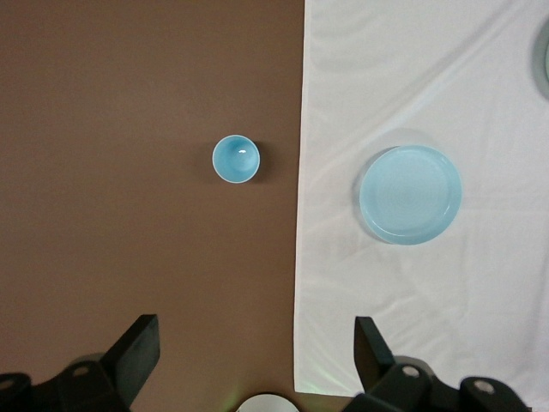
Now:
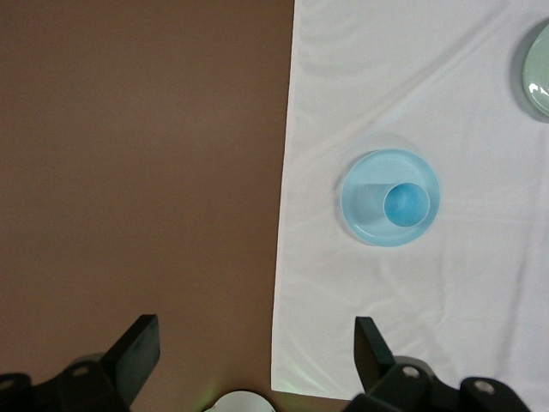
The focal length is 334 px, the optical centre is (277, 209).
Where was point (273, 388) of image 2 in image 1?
[296, 390]
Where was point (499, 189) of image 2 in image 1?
[522, 180]
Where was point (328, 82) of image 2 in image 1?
[343, 78]
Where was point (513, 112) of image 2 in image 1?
[535, 100]
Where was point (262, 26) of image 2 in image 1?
[272, 22]
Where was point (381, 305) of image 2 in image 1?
[403, 303]
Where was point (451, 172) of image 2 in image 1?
[472, 165]
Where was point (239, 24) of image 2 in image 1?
[248, 21]
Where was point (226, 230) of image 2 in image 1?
[243, 234]
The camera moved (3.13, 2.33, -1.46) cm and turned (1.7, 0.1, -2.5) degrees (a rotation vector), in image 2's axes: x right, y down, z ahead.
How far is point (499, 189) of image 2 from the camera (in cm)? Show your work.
In image 1: (522, 180)
Lens distortion: small
With the camera's turn undone = (522, 180) rotated by (-1.7, -0.1, 2.5) degrees = (522, 201)
Parallax in x = 522 − 499 = 23 px
Pixels from centre = 522 − 277 = 245 px
Depth = (focal length × move right − pixels from centre × move ahead) ÷ parallax = (334 × 3.13 − 245 × (-1.46)) ÷ 23 = (1045.42 − (-357.7)) ÷ 23 = 1403.12 ÷ 23 = 61.0 cm
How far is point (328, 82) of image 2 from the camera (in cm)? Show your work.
In image 1: (343, 78)
Lens distortion: small
With the camera's turn undone = (343, 78) rotated by (-1.7, -0.1, 2.5) degrees = (347, 92)
Parallax in x = 347 − 328 = 19 px
Pixels from centre = 347 − 277 = 70 px
Depth = (focal length × move right − pixels from centre × move ahead) ÷ parallax = (334 × 3.13 − 70 × (-1.46)) ÷ 19 = (1045.42 − (-102.2)) ÷ 19 = 1147.62 ÷ 19 = 60.4 cm
